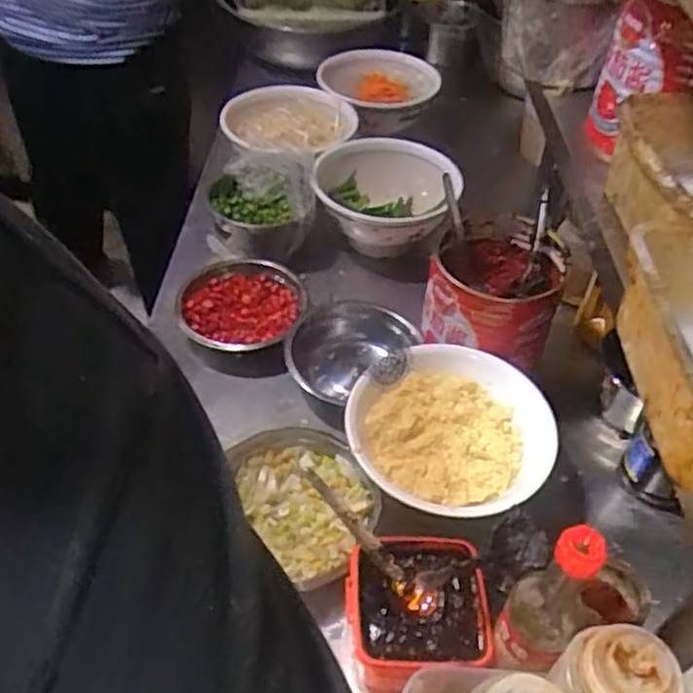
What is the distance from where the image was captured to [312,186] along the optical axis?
97.5 cm

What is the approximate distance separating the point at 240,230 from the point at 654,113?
21.37 inches

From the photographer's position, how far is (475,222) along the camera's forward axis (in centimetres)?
87.8

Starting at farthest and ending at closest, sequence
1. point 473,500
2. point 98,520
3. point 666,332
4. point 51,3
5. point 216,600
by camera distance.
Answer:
1. point 51,3
2. point 473,500
3. point 666,332
4. point 216,600
5. point 98,520

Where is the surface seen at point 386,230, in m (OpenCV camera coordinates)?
(0.055, -0.158, 0.953)

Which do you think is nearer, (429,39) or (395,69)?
(395,69)

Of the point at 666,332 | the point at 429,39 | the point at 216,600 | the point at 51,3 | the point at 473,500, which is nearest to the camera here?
the point at 216,600

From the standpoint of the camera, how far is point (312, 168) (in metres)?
0.98

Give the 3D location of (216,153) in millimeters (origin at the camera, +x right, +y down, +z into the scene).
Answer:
(-209, -310, 1124)

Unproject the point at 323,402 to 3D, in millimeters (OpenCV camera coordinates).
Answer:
(-27, 67, 834)

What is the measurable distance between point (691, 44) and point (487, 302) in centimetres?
31.2

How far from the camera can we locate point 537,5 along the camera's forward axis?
2.808ft

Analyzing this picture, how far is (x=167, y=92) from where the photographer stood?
1496mm

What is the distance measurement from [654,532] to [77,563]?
72.1cm

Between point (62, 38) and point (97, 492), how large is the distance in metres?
1.41

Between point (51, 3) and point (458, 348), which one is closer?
point (458, 348)

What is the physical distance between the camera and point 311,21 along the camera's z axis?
136.8 cm

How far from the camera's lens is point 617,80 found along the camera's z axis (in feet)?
2.45

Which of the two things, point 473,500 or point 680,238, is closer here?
point 680,238

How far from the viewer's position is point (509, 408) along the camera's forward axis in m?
0.76

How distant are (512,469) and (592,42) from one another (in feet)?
1.77

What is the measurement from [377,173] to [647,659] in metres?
0.82

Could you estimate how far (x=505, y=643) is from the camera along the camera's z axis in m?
0.55
